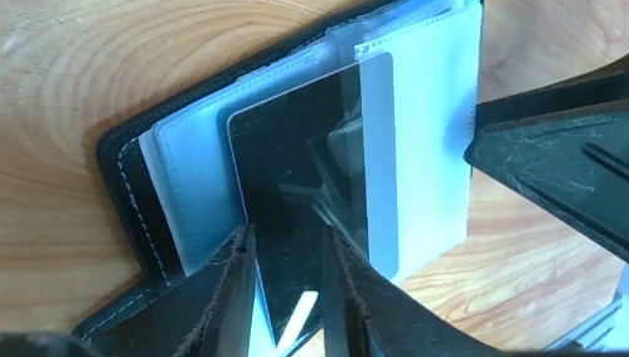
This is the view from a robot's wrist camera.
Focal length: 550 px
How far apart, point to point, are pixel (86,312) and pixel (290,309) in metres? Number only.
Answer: 0.064
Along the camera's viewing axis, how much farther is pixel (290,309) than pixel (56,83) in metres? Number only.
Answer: 0.064
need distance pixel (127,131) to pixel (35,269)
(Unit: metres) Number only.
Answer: 0.035
